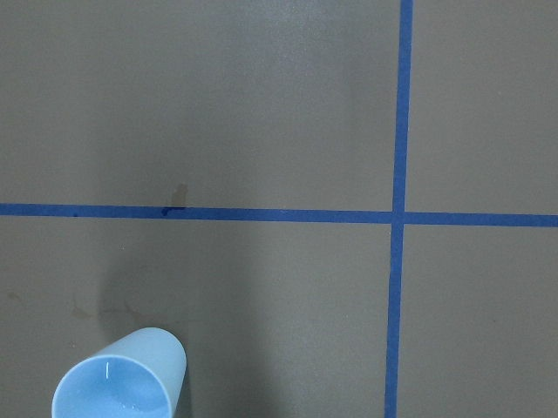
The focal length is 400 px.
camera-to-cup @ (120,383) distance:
31.9 cm
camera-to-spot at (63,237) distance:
33.2 cm
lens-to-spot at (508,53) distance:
31.9 cm
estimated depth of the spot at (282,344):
33.5 cm
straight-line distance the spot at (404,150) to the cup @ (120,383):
29.4 cm
